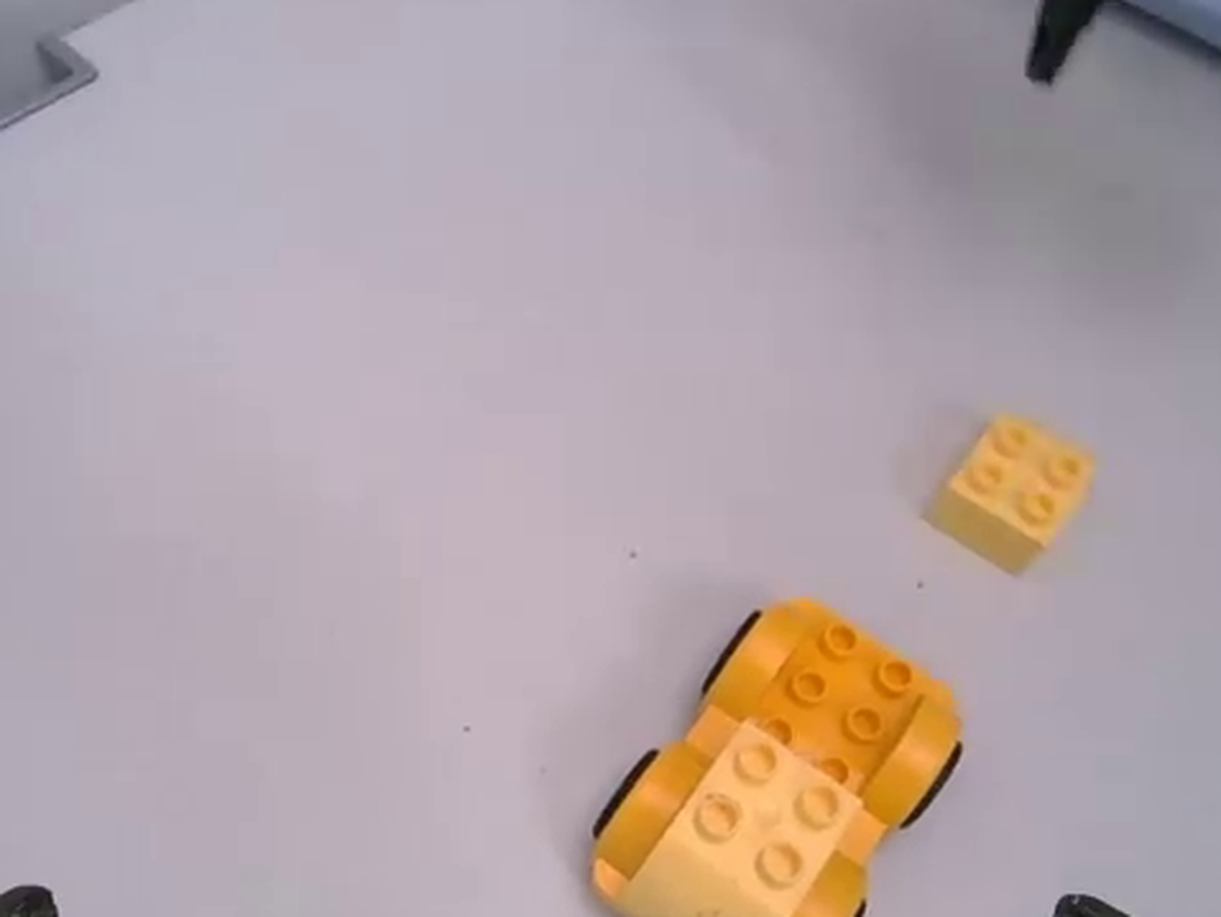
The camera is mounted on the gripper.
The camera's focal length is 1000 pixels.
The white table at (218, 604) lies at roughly 281 mm from the camera.
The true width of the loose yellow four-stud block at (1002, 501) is 33 mm.
